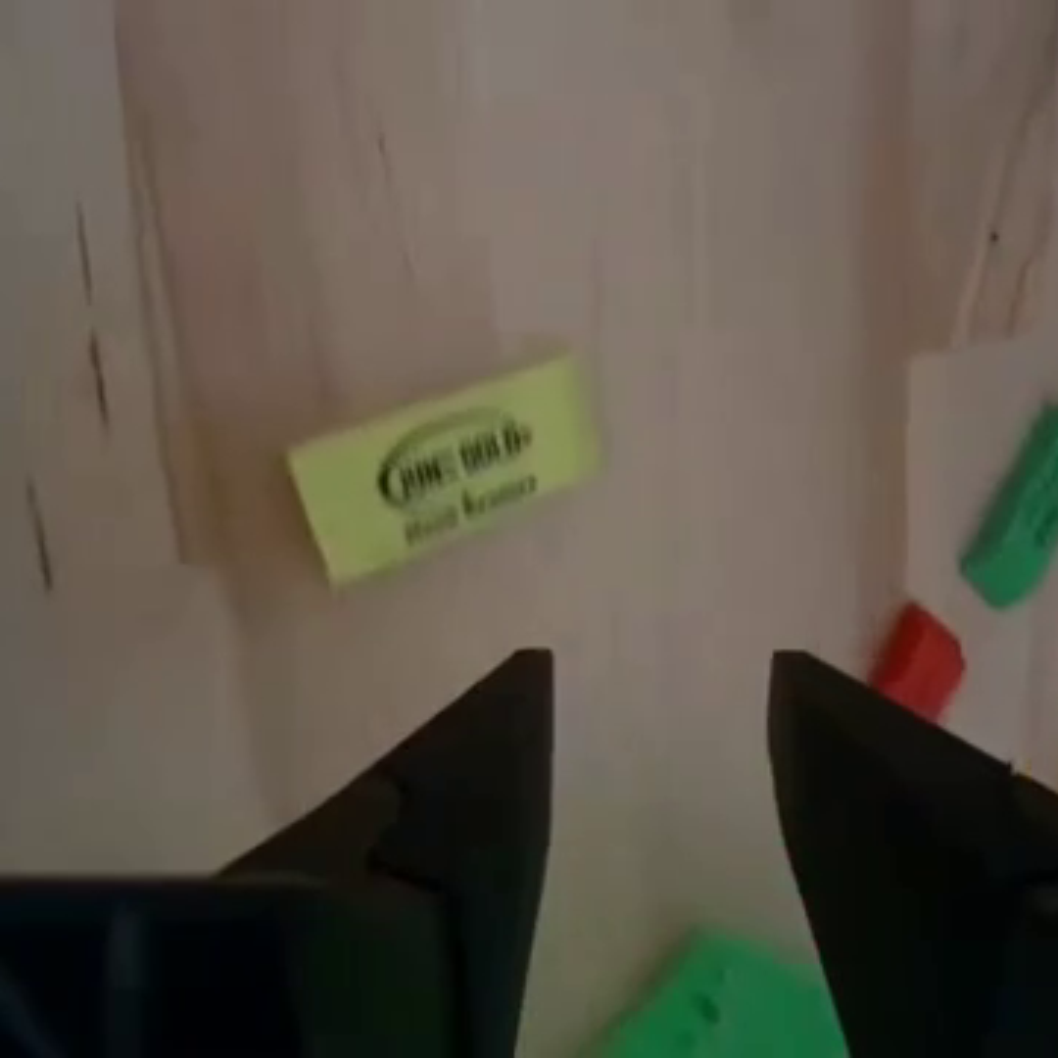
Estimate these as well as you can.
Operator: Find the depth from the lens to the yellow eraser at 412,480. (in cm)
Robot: Approximately 13.8 centimetres
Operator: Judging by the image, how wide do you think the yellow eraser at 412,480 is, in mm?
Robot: Approximately 21 millimetres
